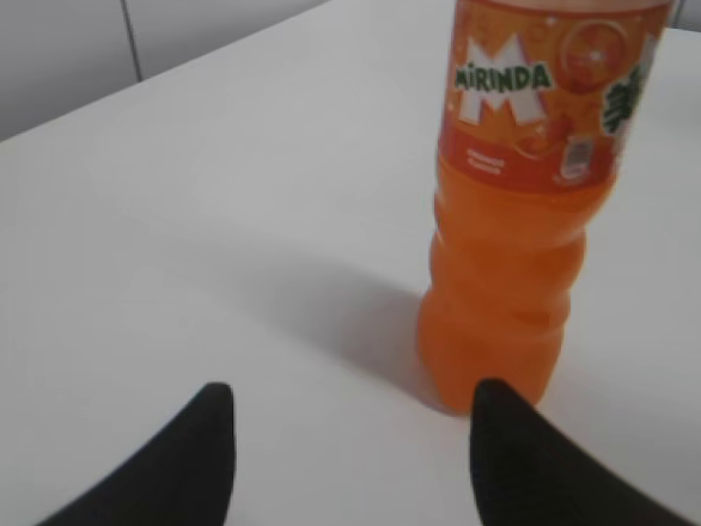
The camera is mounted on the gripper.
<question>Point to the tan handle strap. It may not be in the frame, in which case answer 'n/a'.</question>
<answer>n/a</answer>
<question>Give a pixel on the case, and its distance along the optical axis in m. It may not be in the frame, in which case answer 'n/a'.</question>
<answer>n/a</answer>
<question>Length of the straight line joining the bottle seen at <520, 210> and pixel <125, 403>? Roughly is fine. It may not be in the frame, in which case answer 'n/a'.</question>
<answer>0.17 meters.</answer>
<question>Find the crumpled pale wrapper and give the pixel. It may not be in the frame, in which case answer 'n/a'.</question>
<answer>n/a</answer>
